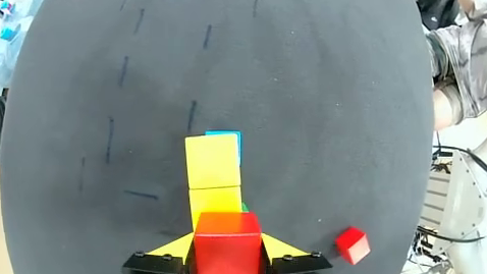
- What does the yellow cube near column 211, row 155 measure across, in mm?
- 29 millimetres
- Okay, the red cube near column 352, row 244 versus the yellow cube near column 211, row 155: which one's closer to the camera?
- The yellow cube
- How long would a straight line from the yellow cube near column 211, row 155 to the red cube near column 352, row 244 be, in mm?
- 196 millimetres
